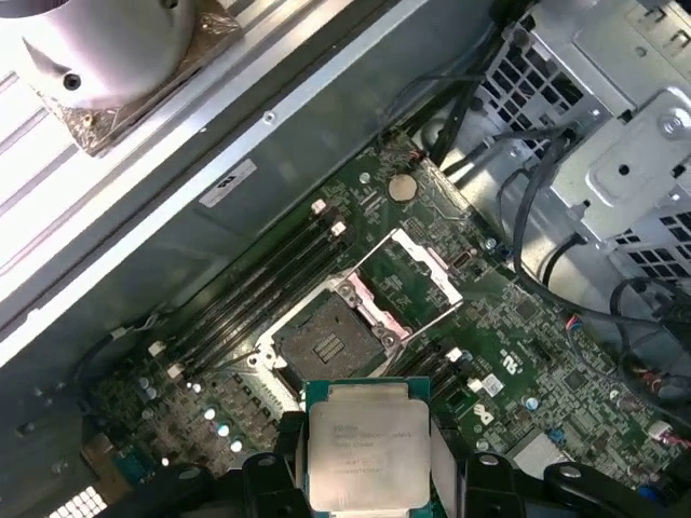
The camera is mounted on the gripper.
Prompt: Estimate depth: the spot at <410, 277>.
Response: That's 12.0 inches.

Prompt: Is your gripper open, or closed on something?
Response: Closed on a processor chip.

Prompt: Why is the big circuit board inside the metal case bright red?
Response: It isn't red; it's green.

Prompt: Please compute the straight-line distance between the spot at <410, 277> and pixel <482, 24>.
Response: ~6.8 inches

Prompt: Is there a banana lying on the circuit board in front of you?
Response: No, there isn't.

